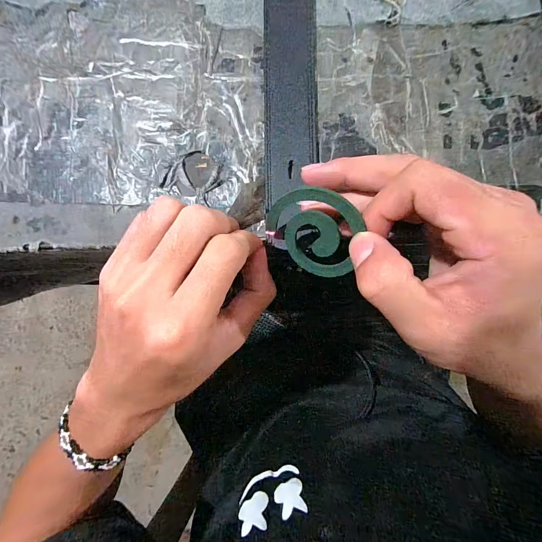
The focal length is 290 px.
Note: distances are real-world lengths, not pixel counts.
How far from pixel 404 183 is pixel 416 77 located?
0.12 m

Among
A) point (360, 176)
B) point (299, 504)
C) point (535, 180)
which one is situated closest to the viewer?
point (360, 176)

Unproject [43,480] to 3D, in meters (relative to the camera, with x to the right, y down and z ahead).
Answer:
(-0.171, 0.157, 0.218)

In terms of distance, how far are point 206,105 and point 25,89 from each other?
13.6 cm

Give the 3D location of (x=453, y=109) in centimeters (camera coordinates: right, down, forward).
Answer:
(11.6, -10.3, 18.5)

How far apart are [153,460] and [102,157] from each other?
1.07m

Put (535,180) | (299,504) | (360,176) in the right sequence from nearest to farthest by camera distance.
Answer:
(360,176)
(535,180)
(299,504)

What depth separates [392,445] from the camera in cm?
28.2

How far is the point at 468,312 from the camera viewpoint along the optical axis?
0.412 ft

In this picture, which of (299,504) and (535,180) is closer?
(535,180)

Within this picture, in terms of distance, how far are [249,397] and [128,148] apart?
10.77 inches

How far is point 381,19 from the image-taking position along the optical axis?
7.62 inches

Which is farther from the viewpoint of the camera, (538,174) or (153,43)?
(153,43)

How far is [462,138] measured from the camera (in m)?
0.18

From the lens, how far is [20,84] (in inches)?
8.32

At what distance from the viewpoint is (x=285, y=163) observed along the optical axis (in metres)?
0.19

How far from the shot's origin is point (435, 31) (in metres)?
0.19

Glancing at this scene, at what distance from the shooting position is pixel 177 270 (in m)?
0.13

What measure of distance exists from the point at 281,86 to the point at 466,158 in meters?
0.13

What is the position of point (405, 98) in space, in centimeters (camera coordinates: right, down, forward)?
(8.8, -11.3, 18.9)

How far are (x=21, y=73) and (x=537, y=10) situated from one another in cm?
35.4

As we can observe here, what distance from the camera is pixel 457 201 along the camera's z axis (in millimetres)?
116
